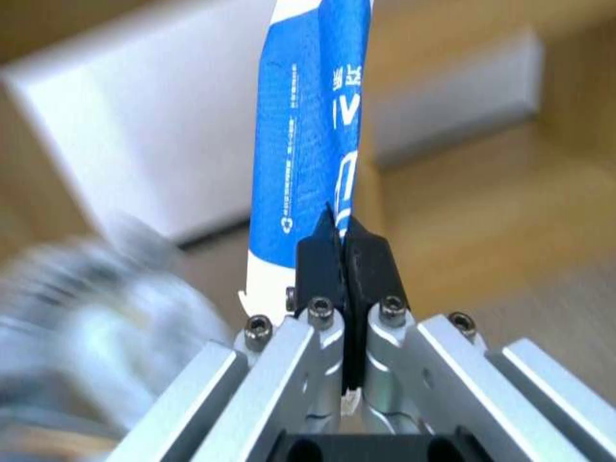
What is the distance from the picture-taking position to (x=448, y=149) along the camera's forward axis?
81.4cm

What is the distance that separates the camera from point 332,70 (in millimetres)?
135

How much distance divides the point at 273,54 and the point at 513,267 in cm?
66.5

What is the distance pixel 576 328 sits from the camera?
0.522 metres

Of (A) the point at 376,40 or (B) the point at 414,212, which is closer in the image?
(A) the point at 376,40

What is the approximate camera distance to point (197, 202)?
103.2 cm

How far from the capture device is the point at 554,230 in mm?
639

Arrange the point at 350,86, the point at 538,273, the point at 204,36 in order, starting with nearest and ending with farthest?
the point at 350,86
the point at 538,273
the point at 204,36

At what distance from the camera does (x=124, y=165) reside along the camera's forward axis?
3.106ft

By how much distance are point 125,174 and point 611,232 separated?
123.7 cm

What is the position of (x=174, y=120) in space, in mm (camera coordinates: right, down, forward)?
(-401, -240, 920)

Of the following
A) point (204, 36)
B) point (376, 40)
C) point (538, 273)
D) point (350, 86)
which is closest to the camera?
point (350, 86)

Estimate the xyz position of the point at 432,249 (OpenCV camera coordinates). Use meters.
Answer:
(0.249, 0.033, 0.626)

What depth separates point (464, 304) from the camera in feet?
1.995

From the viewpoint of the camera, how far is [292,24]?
0.481 feet

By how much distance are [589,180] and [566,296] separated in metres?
0.192

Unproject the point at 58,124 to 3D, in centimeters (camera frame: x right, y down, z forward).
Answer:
(-71.4, -22.2, 87.3)

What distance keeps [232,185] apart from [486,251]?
74.8 centimetres

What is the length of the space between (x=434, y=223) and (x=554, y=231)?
248 millimetres

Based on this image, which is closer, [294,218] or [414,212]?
[294,218]

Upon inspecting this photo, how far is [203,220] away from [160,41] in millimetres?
426

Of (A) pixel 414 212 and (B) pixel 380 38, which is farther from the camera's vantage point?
(A) pixel 414 212

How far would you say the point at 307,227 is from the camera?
15.3 cm
